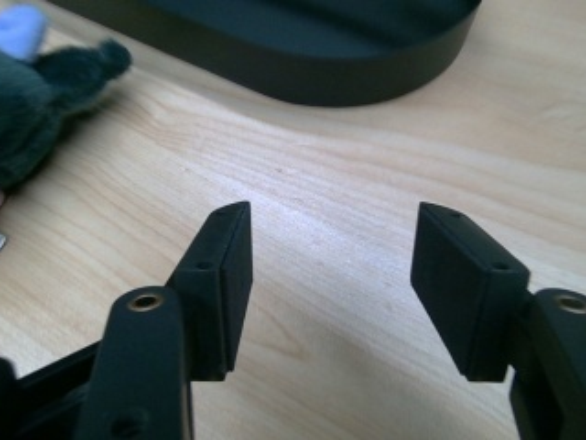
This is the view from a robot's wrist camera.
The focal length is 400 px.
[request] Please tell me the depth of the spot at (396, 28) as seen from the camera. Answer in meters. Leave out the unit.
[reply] 0.21
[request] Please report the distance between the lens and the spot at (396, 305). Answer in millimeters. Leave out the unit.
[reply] 145
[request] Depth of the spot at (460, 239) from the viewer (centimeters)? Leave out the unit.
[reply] 8
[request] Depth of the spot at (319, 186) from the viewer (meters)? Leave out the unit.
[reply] 0.17
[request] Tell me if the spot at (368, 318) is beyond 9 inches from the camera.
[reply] no
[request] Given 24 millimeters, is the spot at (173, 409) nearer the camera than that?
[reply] no
